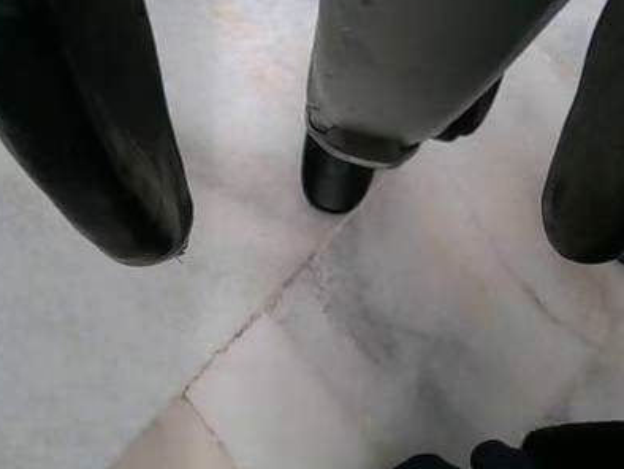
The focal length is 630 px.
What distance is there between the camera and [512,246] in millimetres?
608

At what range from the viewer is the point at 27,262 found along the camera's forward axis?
60.5cm

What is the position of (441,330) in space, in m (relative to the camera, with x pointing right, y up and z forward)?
(0.124, -0.092, 0.598)

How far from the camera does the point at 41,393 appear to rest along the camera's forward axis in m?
0.589

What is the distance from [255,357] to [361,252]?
0.463 feet

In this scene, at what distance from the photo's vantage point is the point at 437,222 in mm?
611

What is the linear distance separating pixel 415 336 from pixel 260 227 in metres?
0.181

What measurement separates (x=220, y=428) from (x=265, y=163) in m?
0.253

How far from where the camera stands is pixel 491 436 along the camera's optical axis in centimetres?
58.5

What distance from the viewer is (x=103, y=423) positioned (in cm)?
58.6

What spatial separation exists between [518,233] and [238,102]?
0.299 metres

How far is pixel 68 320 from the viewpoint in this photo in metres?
0.598

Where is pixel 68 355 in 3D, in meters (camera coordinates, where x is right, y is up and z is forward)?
(-0.225, -0.113, 0.594)

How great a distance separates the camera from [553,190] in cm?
10.0

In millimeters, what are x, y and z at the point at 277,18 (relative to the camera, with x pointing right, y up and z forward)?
(-32, 206, 631)

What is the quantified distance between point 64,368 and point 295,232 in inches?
9.77

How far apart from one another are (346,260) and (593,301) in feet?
0.810

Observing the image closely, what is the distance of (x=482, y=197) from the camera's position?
2.016 ft
